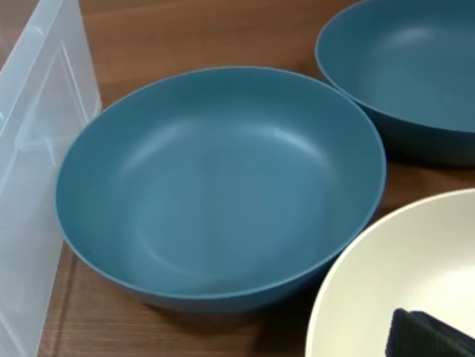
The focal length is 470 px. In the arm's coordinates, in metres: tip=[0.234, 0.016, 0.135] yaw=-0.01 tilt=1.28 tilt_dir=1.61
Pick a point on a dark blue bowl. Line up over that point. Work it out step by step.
Dark blue bowl: pixel (222, 174)
Spot straight below the gripper: below the image
Gap right in the image ≈ 0.006 m
Gap up in the image ≈ 0.197 m
Image right, in the arm's axes = (cos(yaw), sin(yaw)) = (cos(-0.01), sin(-0.01)) = (1.000, -0.010)
Image up, in the arm's axes = (-sin(yaw), cos(yaw)) = (0.010, 1.000)
Move = gap right × image right + gap up × image up = 0.006 × (1.000, -0.010) + 0.197 × (0.010, 1.000) = (0.008, 0.197) m
Target = tip + move = (0.234, 0.016) + (0.008, 0.197) = (0.242, 0.213) m
Distance to move = √(0.008² + 0.197²) = 0.197 m
Already lined up (within 0.02 m)? 0.197 ≥ 0.02, so no
